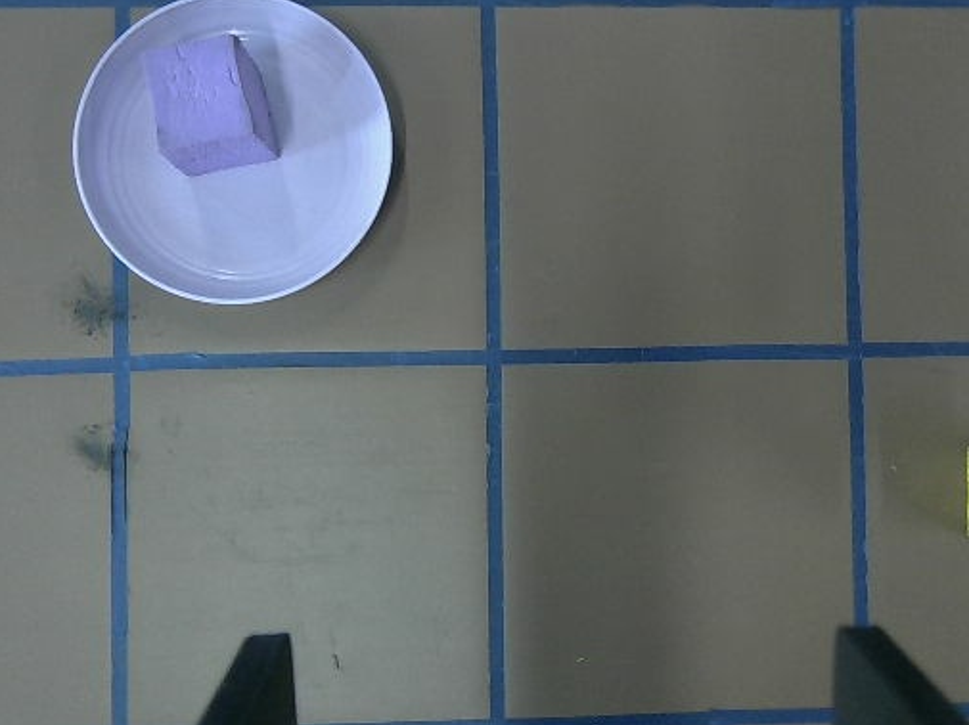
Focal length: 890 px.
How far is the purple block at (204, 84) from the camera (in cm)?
53.1
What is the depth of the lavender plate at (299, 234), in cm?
55.3
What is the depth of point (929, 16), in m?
0.603
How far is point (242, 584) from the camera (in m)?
0.570
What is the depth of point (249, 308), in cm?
57.8
